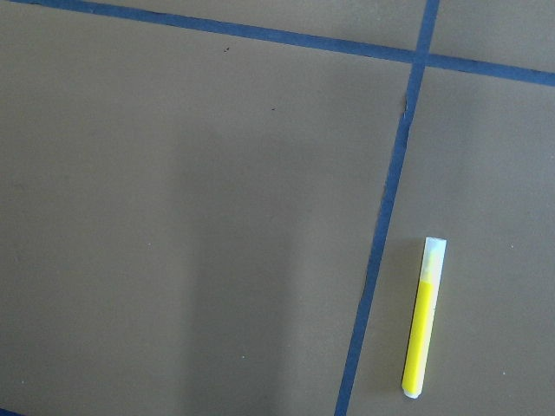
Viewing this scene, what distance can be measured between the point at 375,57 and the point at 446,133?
8.4 centimetres

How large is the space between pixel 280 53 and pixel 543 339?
31.9 cm

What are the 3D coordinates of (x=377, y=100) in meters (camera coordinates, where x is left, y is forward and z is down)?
(-0.081, 0.330, -0.088)

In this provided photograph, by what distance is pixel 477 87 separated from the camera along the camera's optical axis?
0.319m

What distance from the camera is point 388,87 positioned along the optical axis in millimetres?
328

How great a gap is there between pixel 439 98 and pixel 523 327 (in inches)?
7.79

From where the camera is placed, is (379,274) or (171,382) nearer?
(379,274)

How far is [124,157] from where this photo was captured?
0.362m

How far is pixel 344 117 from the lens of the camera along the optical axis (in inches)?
13.15

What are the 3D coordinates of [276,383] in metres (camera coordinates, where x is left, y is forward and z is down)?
(0.002, 0.355, 0.157)

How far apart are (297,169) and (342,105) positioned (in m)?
0.065

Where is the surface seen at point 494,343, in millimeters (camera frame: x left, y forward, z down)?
(-177, 328, 112)

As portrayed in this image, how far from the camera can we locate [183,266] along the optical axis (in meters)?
0.360

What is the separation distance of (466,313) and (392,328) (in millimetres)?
61

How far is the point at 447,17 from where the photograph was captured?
319 mm

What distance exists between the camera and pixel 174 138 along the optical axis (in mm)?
354

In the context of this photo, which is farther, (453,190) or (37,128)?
(37,128)

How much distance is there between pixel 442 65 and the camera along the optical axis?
32.1 centimetres

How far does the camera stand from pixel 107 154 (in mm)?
364

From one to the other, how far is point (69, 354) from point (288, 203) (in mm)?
254

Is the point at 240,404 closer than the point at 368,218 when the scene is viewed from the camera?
No
